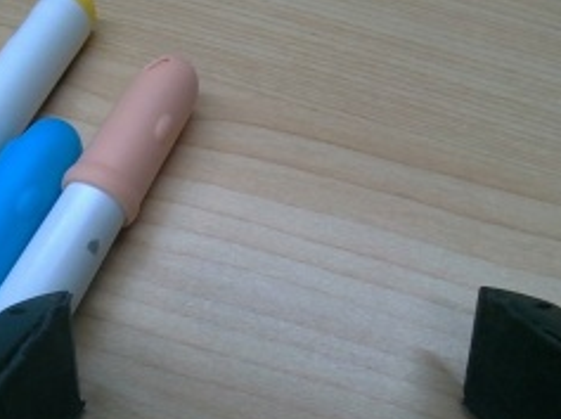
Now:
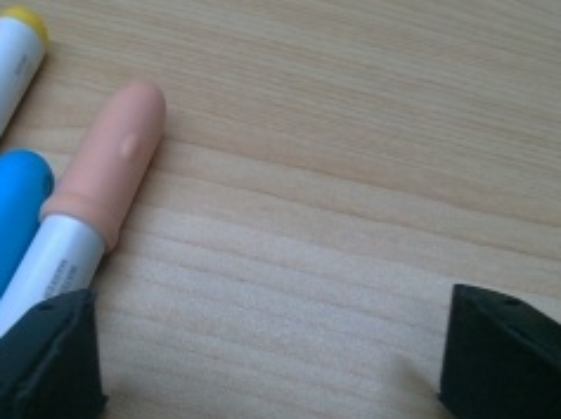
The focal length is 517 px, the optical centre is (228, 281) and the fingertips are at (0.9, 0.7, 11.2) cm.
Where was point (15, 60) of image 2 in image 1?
[59, 37]
